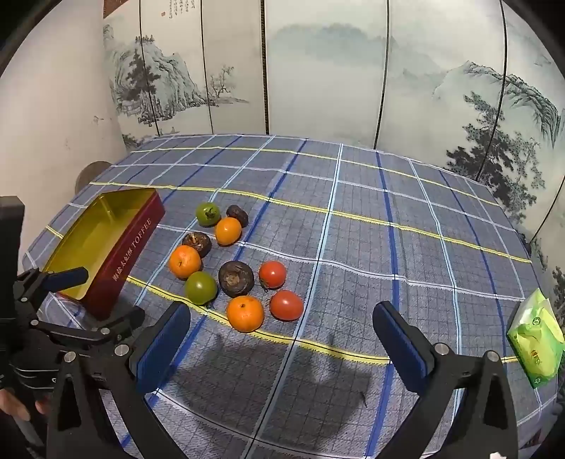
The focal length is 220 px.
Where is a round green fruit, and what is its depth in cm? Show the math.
Location: (201, 287)
Endpoints: (193, 273), (207, 302)
Apparent span = √((207 - 193)² + (302 - 273)²) = 32 px
True span ≈ 3.4 cm
Depth = focal length × true span / apparent span = 220 × 3.4 / 32 = 23.4 cm
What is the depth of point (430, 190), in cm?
40.9
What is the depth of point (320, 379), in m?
0.171
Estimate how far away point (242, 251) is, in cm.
28.6
